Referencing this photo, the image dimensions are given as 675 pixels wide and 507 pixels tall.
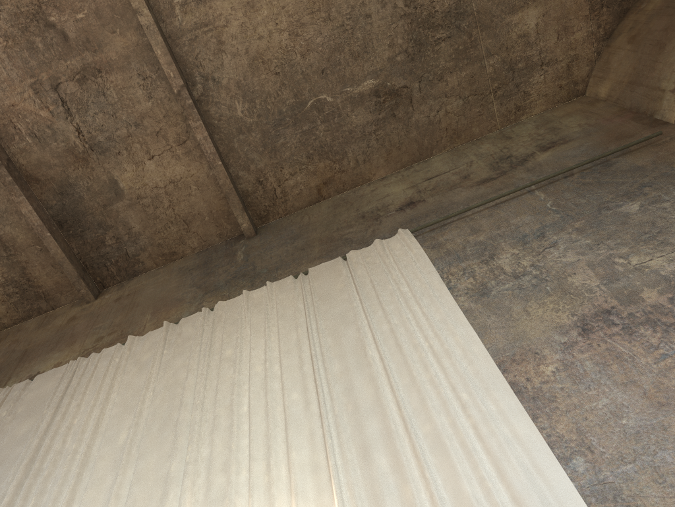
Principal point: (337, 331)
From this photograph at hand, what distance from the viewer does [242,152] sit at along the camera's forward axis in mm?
9954

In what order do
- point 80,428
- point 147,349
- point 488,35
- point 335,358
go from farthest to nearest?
point 488,35 → point 147,349 → point 80,428 → point 335,358

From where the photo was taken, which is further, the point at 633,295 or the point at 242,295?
the point at 242,295

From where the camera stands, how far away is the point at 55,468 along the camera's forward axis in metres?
6.29

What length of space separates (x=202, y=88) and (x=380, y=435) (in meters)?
7.04

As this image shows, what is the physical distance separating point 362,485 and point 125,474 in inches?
102

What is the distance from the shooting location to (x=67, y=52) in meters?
8.88

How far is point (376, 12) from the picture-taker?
913 cm

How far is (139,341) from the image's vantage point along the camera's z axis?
26.7ft

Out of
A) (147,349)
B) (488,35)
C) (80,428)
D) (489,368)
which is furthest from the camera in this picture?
(488,35)

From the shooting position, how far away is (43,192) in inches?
389

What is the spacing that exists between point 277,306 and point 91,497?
3.10m

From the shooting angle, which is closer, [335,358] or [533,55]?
[335,358]

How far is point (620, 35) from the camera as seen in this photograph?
9.50 meters

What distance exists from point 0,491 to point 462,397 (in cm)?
502

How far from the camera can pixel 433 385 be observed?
5.15 meters

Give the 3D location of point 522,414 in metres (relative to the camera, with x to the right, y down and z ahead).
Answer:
(1.45, 0.65, 4.54)

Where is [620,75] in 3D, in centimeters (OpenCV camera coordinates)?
(452, -409, 926)

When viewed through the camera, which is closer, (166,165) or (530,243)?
(530,243)

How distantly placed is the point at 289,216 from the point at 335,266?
311 cm

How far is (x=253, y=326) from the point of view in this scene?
7213mm

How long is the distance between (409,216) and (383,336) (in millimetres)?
3177

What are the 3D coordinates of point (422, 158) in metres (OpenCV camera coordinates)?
(1.52, -3.10, 10.40)
